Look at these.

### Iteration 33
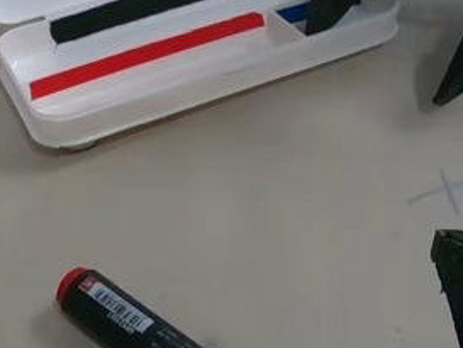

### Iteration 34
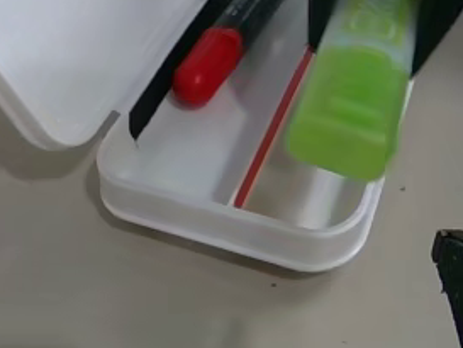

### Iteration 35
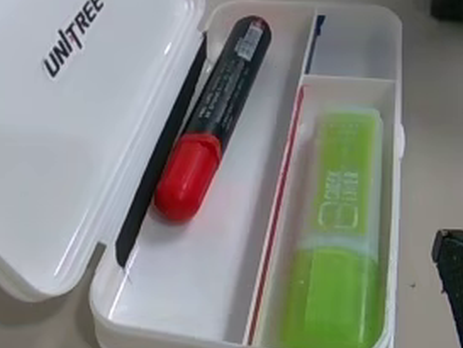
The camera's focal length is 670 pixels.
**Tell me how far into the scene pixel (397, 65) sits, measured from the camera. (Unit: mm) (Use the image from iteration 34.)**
Approx. 183 mm

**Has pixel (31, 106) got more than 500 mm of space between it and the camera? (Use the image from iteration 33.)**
No


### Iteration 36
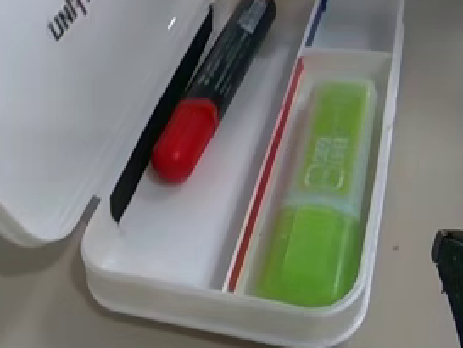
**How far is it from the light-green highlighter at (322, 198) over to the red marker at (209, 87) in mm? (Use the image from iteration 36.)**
Approx. 73 mm

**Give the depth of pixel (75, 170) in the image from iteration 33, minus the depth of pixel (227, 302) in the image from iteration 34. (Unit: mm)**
87 mm

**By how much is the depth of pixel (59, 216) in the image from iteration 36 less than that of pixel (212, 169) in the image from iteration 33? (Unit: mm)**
77 mm

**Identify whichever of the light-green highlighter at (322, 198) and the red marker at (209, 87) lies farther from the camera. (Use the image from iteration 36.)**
The red marker

